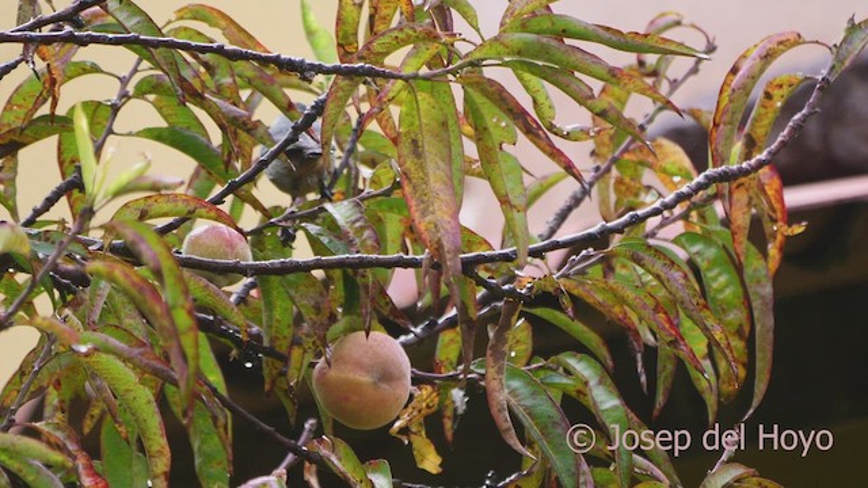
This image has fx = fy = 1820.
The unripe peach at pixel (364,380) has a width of 5 centimeters.
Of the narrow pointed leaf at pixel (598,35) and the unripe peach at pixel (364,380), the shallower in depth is the narrow pointed leaf.
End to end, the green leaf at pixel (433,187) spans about 12 centimeters.
